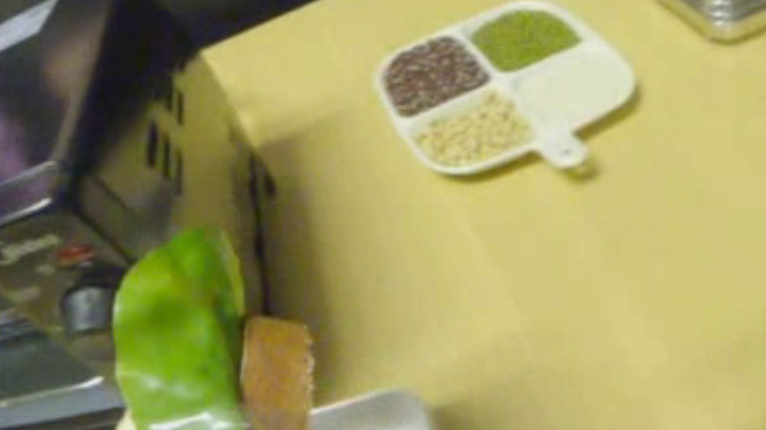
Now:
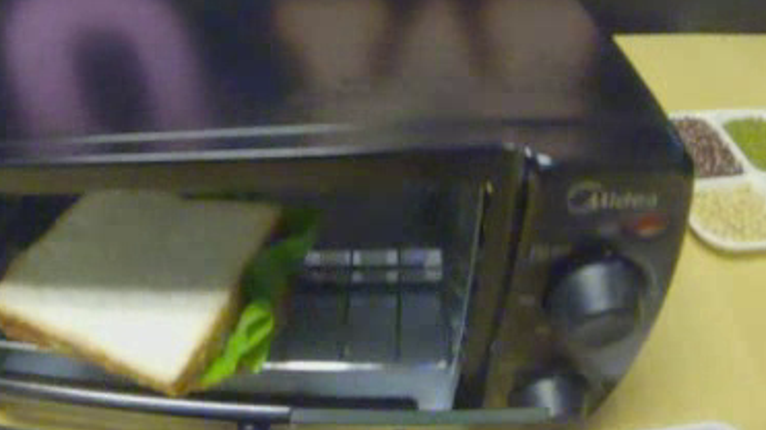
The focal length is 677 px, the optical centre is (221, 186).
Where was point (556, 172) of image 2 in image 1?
out of view
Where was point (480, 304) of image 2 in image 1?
[46, 337]
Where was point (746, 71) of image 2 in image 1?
out of view
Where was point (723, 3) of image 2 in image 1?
out of view
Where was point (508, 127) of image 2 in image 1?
out of view
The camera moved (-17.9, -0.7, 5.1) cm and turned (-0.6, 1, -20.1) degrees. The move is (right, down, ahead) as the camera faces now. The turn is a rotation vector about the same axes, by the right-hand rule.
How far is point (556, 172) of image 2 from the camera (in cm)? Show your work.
In image 1: out of view, so can't triangulate
Depth ≈ 16.4 cm
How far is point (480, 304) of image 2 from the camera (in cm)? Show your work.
In image 1: (46, 337)
Lens distortion: too large to triangulate
Depth ≈ 20.8 cm
